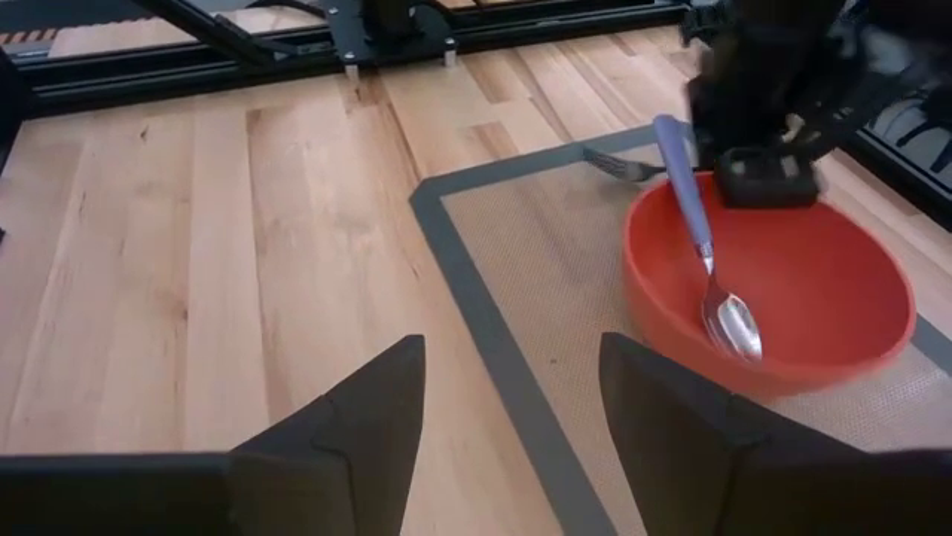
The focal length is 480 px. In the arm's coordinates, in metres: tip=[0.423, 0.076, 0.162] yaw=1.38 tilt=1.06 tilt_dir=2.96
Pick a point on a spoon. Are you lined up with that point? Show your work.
Spoon: pixel (708, 255)
Spot straight below the gripper: (493, 531)
Gap right in the image ~ 0.130 m
Gap up in the image ~ 0.139 m
Image right, in the arm's axes = (cos(yaw), sin(yaw)) = (cos(1.38), sin(1.38)) = (0.190, 0.982)
Image up, in the arm's axes = (-sin(yaw), cos(yaw)) = (-0.982, 0.190)
Move = gap right * image right + gap up * image up = 0.130 * (0.190, 0.982) + 0.139 * (-0.982, 0.190) = (-0.112, 0.154) m
New position = tip + move = (0.423, 0.076) + (-0.112, 0.154) = (0.311, 0.230) m
Distance to move = sqrt((-0.112)**2 + 0.154**2) = 0.190 m
Lined up (within 0.02 m)? 0.190 >= 0.02, so no
